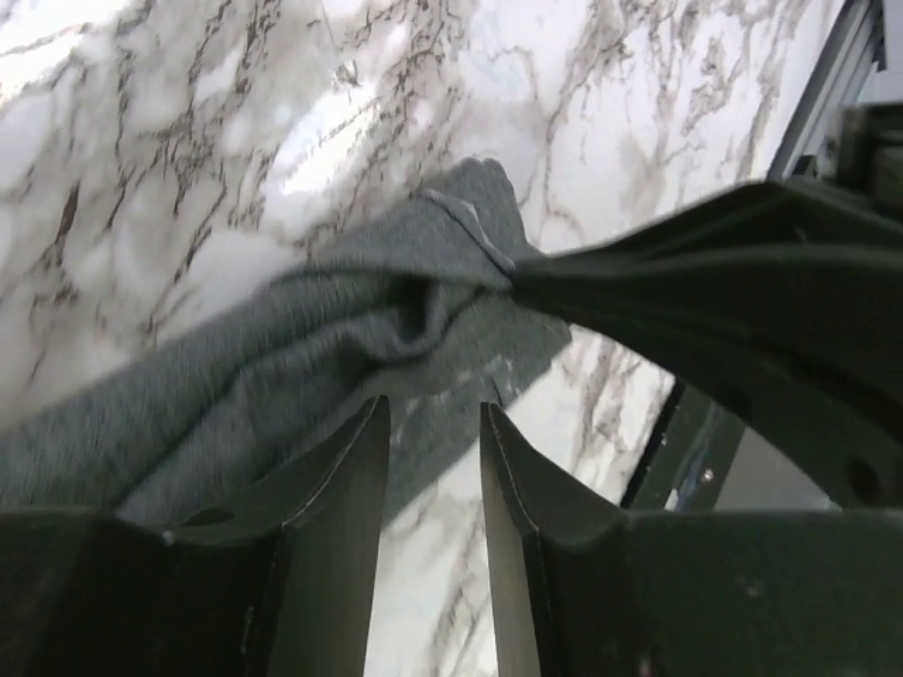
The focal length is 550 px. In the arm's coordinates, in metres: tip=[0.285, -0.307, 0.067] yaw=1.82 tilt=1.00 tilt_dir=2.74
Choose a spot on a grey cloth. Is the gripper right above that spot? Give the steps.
Grey cloth: at (405, 316)
Going straight down, the gripper lands at: (382, 400)
Error right in the image ≈ 0.008 m
Error up in the image ≈ 0.025 m
Image right, in the arm's axes = (cos(yaw), sin(yaw)) = (cos(1.82), sin(1.82)) = (-0.247, 0.969)
Image up, in the arm's axes = (-sin(yaw), cos(yaw)) = (-0.969, -0.247)
Move = error right × image right + error up × image up = 0.008 × (-0.247, 0.969) + 0.025 × (-0.969, -0.247) = (-0.026, 0.002) m
New position = tip + move = (0.285, -0.307) + (-0.026, 0.002) = (0.259, -0.305) m
Length of the move = √((-0.026)² + 0.002²) = 0.026 m
Lined up (within 0.02 m)? 0.026 ≥ 0.02, so no
